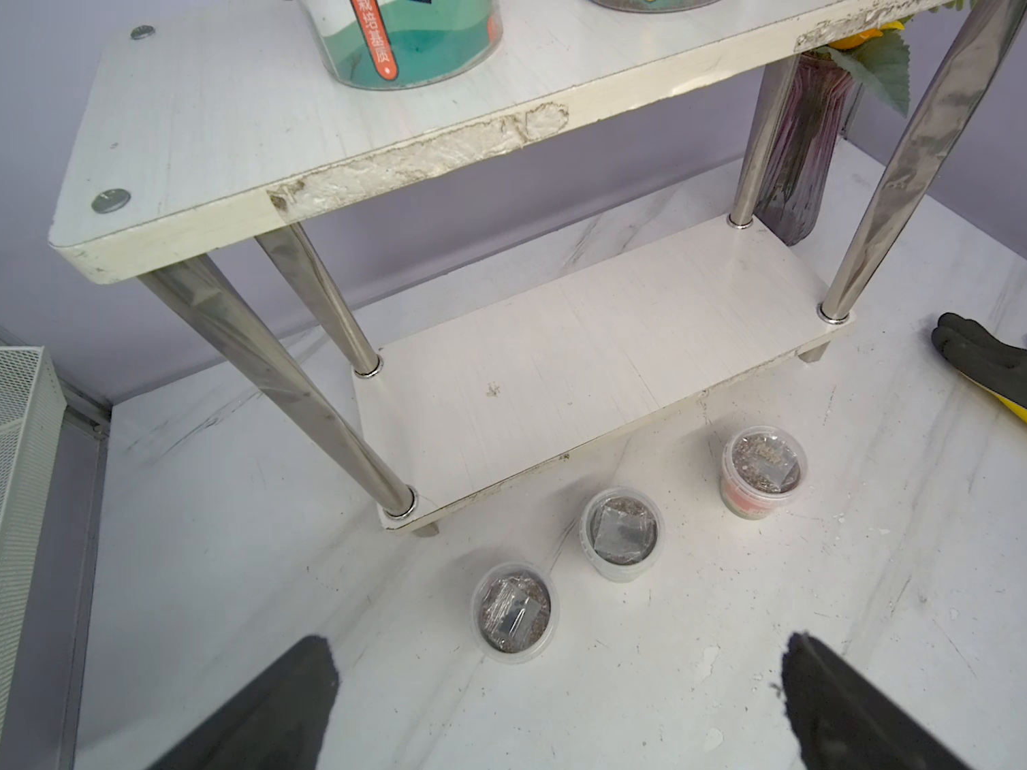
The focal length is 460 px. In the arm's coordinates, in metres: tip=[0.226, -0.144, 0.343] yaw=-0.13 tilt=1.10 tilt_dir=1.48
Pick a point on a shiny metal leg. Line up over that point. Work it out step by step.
Shiny metal leg: pixel (985, 38)
Spot straight below the gripper: (596, 736)
Offset right in the picture ≈ 0.257 m
Offset up in the picture ≈ 0.316 m
Picture right, in the arm's axes = (cos(yaw), sin(yaw)) = (cos(-0.13), sin(-0.13)) = (0.992, -0.130)
Picture up, in the arm's axes = (-sin(yaw), cos(yaw)) = (0.130, 0.992)
Move = offset right × picture right + offset up × picture up = 0.257 × (0.992, -0.130) + 0.316 × (0.130, 0.992) = (0.296, 0.280) m
New position = tip + move = (0.226, -0.144) + (0.296, 0.280) = (0.522, 0.136) m
Distance to move = √(0.296² + 0.280²) = 0.407 m
Lined up before moving (within 0.02 m)? 0.407 ≥ 0.02, so no
